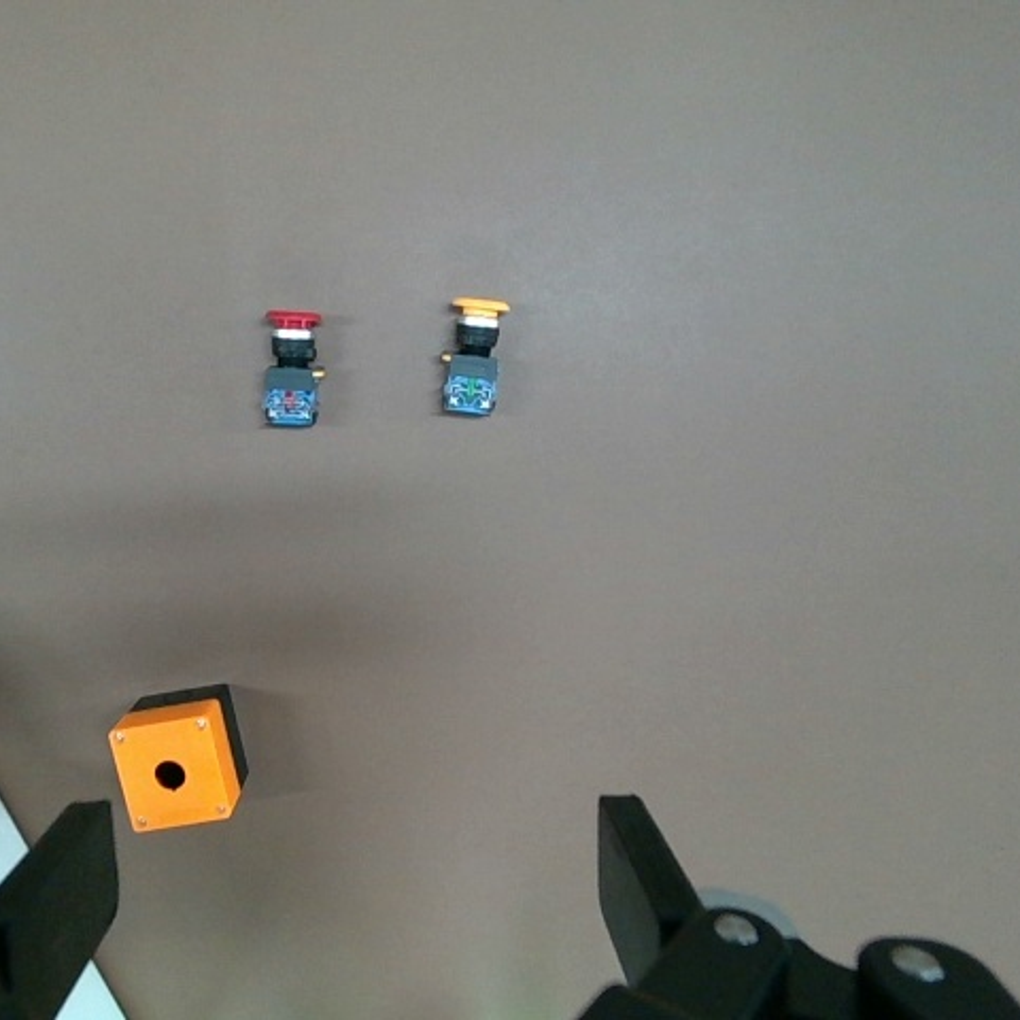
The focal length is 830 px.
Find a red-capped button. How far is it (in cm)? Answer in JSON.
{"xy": [285, 317], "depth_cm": 55.1}
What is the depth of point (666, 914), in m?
0.113
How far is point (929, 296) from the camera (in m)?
0.570
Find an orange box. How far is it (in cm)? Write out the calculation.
Position in the image: (177, 744)
Endpoints: (118, 771), (243, 746)
Size in pixels = √((243 − 118)² + (771 − 746)²) = 127 px
True size ≈ 8.9 cm
Depth = focal length × true size / size in pixels = 830 × 8.9 / 127 = 58.2 cm
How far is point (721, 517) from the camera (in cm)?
59.9
